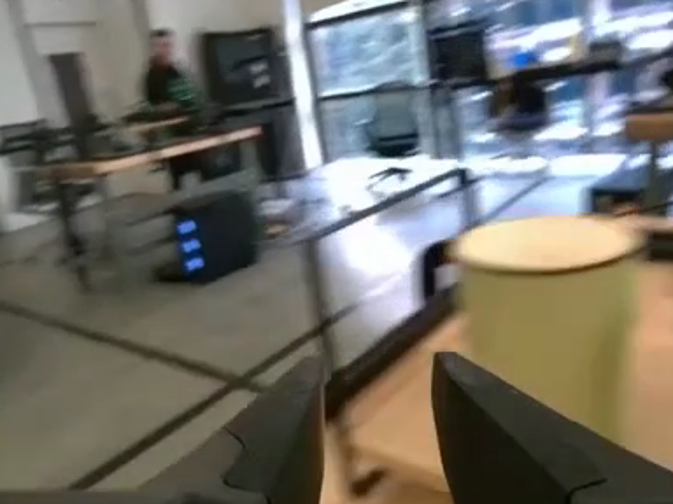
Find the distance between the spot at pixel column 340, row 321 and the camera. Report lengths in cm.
It's roughly 272.2 centimetres from the lens.
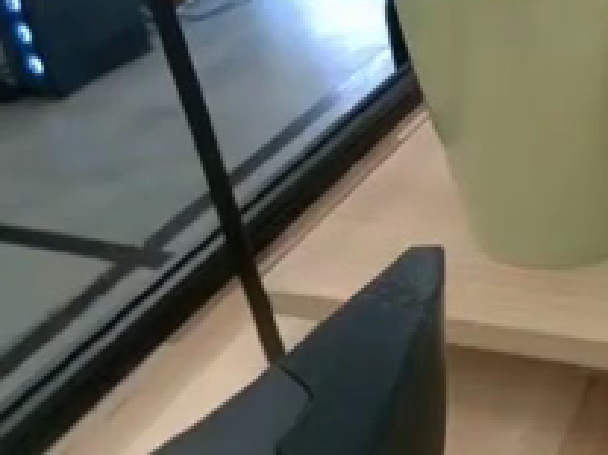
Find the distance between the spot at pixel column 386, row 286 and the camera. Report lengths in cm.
It's roughly 9.4 centimetres from the lens.
